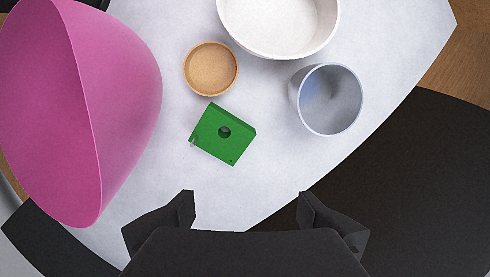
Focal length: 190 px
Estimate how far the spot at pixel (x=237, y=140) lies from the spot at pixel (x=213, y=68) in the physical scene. 11.2 cm.
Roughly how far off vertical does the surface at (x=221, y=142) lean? 90°.
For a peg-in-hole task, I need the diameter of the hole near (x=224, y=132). 1.9 cm.
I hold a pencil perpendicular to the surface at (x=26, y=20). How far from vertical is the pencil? 88°.
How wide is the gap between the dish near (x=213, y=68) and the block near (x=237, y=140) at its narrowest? 1.1 cm.
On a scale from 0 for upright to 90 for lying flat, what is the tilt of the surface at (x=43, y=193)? 0°.
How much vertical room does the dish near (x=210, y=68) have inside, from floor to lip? 1.6 cm.
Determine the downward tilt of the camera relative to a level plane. 68°.
